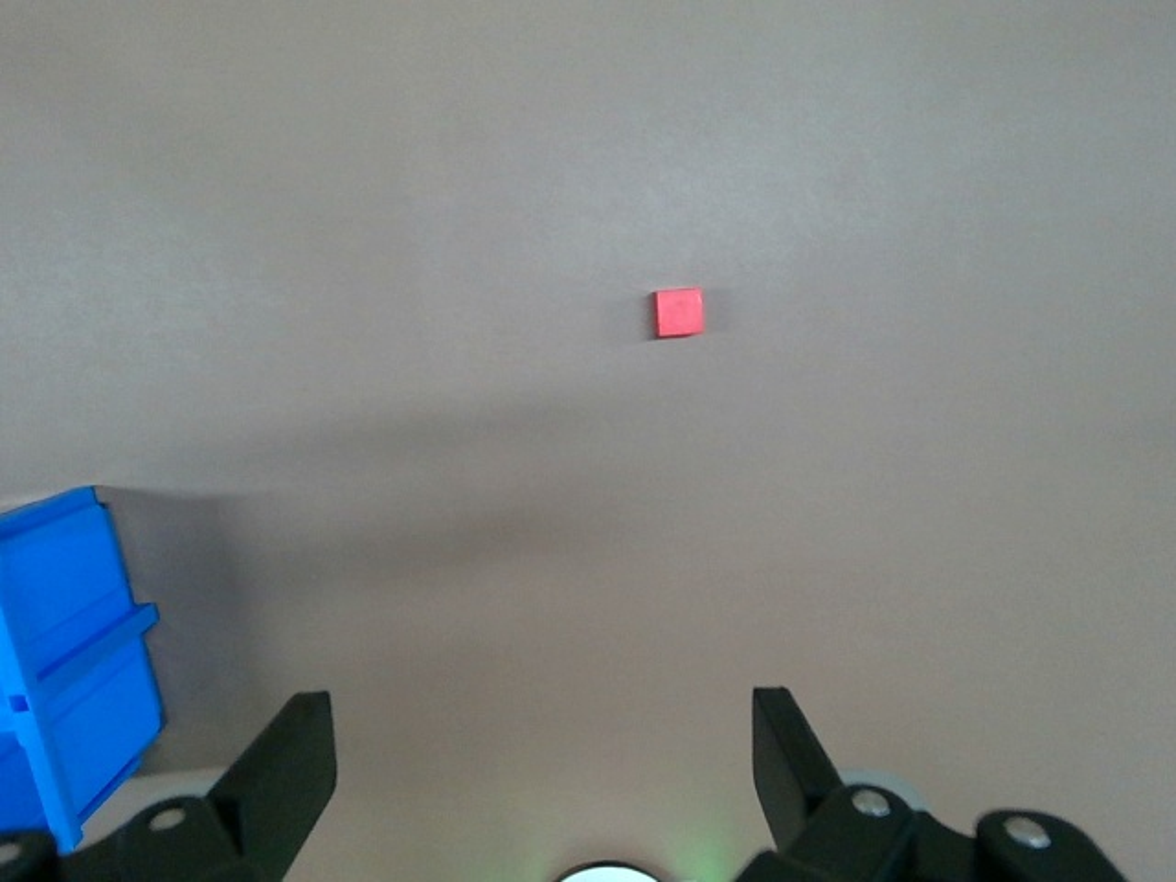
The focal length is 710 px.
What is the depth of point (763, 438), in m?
0.611
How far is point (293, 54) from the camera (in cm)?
55.2
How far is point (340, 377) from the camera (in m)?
0.604
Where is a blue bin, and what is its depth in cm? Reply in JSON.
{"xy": [79, 697], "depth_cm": 55.6}
